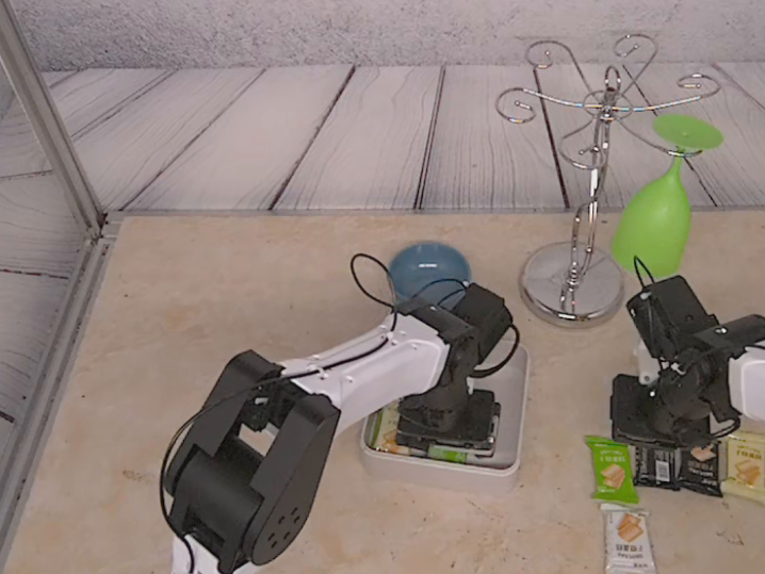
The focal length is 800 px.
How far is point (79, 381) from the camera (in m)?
1.064
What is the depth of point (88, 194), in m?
1.230
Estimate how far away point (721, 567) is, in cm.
89.0
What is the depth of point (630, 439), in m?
0.828
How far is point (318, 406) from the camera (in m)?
0.564
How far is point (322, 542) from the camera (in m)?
0.906
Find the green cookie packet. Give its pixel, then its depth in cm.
(613, 465), 94.9 cm
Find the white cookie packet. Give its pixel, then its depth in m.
(630, 548), 0.882 m
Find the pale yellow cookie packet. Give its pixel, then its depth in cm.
(746, 455), 95.9 cm
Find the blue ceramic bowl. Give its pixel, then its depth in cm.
(419, 274), 112.7 cm
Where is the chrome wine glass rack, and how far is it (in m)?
(579, 283), 1.126 m
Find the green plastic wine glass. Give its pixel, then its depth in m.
(652, 220), 0.896 m
